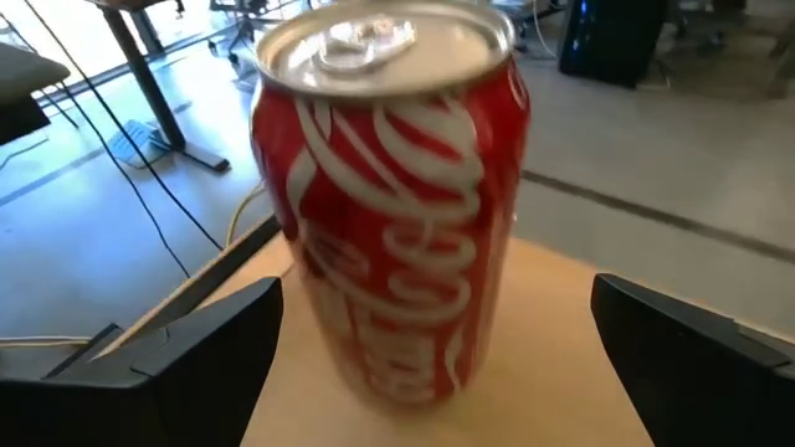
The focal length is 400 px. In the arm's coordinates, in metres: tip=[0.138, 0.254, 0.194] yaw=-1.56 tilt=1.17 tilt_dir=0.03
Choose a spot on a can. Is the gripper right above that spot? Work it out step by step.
Can: at (396, 198)
Going straight down, the gripper lands at: (437, 297)
Error right in the image ~ -0.009 m
Error up in the image ~ -0.006 m, after correcting for the viewing angle (in raw pixels, the point is above the landing spot)
Image right, in the arm's axes = (cos(yaw), sin(yaw)) = (cos(-1.56), sin(-1.56)) = (0.011, -1.000)
Image up, in the arm's axes = (-sin(yaw), cos(yaw)) = (1.000, 0.011)
Move = error right * image right + error up * image up = -0.009 * (0.011, -1.000) + (-0.006) * (1.000, 0.011) = (-0.006, 0.009) m
Target = tip + move = (0.138, 0.254) + (-0.006, 0.009) = (0.132, 0.263) m
Distance to move = sqrt((-0.006)**2 + 0.009**2) = 0.011 m
Lined up (within 0.02 m)? 0.011 < 0.02, so yes
